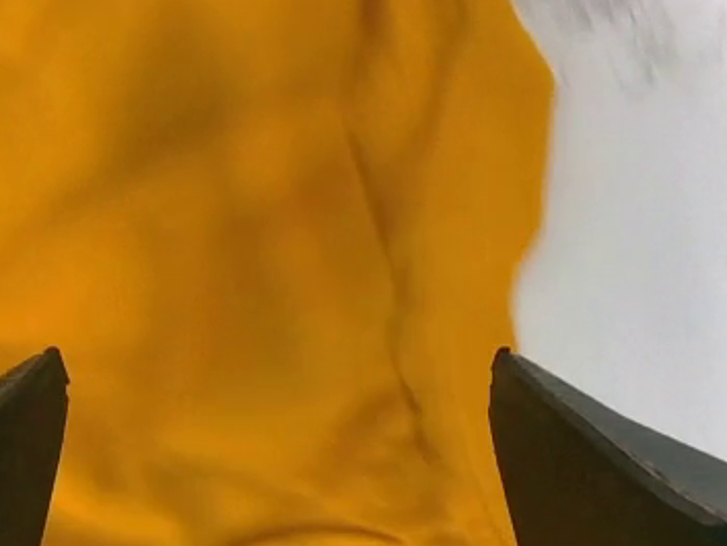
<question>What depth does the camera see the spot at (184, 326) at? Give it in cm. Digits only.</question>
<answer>19.6</answer>
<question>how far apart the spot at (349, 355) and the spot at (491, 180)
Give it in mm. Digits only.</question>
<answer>56</answer>
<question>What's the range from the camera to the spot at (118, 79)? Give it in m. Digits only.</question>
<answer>0.193</answer>
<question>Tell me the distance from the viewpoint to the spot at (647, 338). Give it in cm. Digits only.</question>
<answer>21.3</answer>
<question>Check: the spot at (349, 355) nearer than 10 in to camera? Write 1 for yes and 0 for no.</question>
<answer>1</answer>
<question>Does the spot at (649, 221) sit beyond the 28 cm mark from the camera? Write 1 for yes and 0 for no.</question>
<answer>0</answer>
